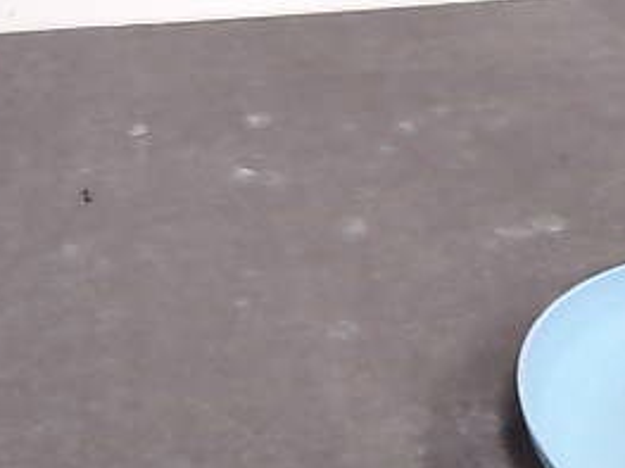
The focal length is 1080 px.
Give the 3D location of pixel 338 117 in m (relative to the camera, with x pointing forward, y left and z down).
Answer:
(0.603, -0.014, -0.064)

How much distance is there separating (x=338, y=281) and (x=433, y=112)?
197mm

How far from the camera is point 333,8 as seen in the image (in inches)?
31.07

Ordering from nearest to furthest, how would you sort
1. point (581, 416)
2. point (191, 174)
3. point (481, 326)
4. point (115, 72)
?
point (581, 416) < point (481, 326) < point (191, 174) < point (115, 72)

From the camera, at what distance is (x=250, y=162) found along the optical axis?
54.7cm

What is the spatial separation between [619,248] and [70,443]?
0.807 feet

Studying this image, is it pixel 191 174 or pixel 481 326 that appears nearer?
pixel 481 326

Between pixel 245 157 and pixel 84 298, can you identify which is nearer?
pixel 84 298

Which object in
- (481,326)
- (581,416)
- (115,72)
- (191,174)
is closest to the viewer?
(581,416)

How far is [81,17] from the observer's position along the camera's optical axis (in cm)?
75.9

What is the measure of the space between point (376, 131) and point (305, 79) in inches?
3.68

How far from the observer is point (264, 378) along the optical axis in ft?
1.227

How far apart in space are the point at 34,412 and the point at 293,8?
0.485 m

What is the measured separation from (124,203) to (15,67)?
21.8 cm

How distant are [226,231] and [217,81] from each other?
19.9 centimetres

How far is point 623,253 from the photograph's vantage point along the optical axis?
45.7cm

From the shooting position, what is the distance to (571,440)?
0.329 meters

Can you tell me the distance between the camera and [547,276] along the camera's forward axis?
43.8 centimetres

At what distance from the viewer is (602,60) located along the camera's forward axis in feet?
2.227

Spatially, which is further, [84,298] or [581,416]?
[84,298]

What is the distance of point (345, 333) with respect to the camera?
0.400m

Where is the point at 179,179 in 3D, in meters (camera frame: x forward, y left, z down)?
(0.529, 0.065, -0.026)

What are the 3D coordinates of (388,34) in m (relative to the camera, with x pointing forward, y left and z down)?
(0.737, -0.051, -0.132)
